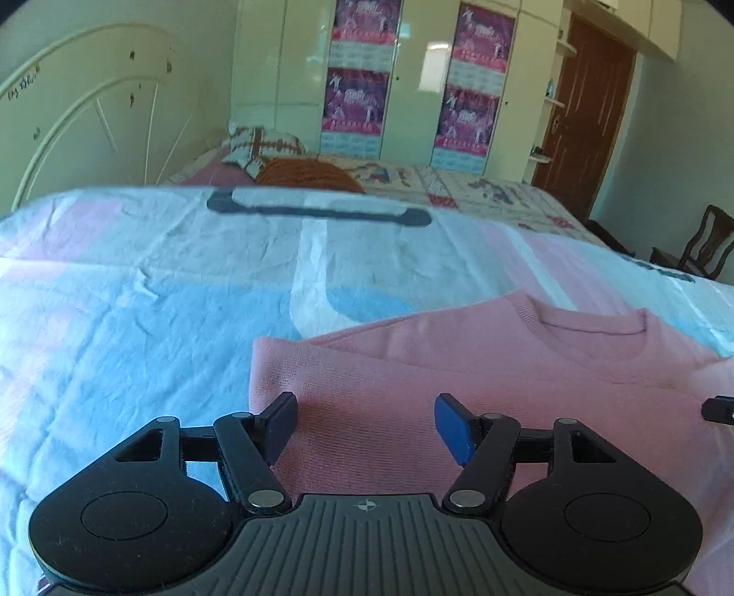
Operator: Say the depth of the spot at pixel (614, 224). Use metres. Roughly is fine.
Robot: About 2.78 m from the camera.
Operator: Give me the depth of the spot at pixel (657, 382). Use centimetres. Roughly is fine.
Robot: The camera is 22 cm from the spot at pixel (657, 382).
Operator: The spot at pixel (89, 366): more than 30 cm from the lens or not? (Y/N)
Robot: N
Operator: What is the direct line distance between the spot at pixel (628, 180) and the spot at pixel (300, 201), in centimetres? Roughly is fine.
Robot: They're about 361 cm apart.
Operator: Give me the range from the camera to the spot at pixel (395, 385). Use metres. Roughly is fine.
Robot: Around 0.19 m.
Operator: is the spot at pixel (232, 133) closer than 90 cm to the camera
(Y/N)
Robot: N
